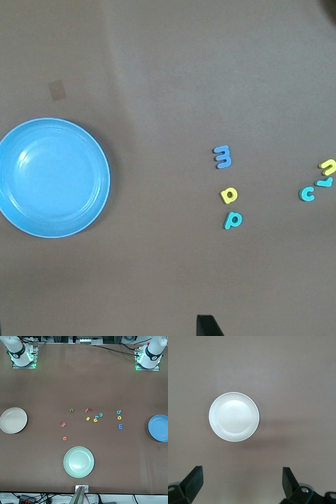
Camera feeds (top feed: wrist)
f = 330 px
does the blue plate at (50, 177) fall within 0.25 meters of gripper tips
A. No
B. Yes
A

